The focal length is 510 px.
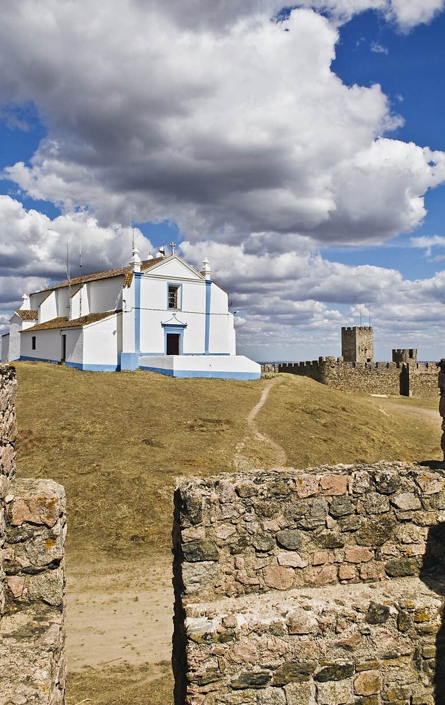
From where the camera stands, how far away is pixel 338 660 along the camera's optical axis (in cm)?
399

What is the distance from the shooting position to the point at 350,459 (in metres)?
18.6

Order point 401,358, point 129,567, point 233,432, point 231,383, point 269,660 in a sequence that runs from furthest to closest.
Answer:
point 401,358 → point 231,383 → point 233,432 → point 129,567 → point 269,660

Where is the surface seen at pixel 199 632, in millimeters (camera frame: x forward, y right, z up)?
(3856, -173, -2092)

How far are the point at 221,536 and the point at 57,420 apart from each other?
597 inches

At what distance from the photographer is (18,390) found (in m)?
21.1

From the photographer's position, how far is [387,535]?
4.35 metres

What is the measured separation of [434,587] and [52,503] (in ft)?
10.7

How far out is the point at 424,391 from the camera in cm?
3864

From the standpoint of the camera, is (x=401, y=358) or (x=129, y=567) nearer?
(x=129, y=567)

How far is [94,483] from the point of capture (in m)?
13.9

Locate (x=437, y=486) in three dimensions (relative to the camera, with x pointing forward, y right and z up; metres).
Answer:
(4.43, 1.85, -1.16)

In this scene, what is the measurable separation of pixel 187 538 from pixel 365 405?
1025 inches

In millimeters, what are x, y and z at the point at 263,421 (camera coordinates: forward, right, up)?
(20962, 1654, -2807)

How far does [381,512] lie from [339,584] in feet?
2.28

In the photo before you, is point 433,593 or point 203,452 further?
point 203,452

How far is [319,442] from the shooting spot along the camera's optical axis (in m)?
19.7

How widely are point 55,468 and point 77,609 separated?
6181 mm

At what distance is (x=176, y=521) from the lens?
14.0ft

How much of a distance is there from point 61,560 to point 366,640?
2529 mm

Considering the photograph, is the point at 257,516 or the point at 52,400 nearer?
the point at 257,516

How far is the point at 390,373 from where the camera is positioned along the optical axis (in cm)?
3881

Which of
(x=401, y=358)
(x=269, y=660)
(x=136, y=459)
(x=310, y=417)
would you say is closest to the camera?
(x=269, y=660)
